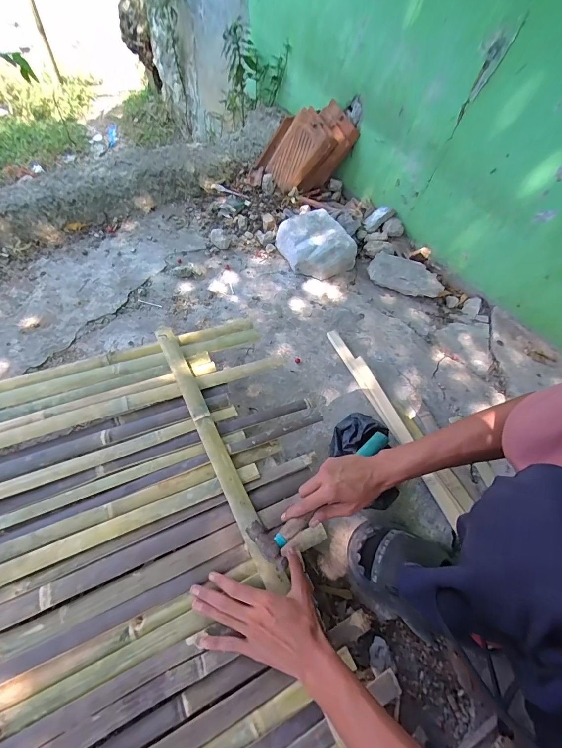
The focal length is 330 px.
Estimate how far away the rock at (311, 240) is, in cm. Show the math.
Edges: (275, 244), (356, 244)
Physical size ≈ 27.5 cm
Apparent size = 356 − 275 = 81 px
Distance from the camera = focal length × physical size / apparent size = 330 × 27.5 / 81 = 112.0 cm
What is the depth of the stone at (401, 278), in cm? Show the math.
Edges: (367, 266), (444, 290)
Physical size ≈ 26.6 cm
Apparent size = √((444 − 367)² + (290 − 266)²) = 81 px
Distance from the camera = focal length × physical size / apparent size = 330 × 26.6 / 81 = 108.4 cm
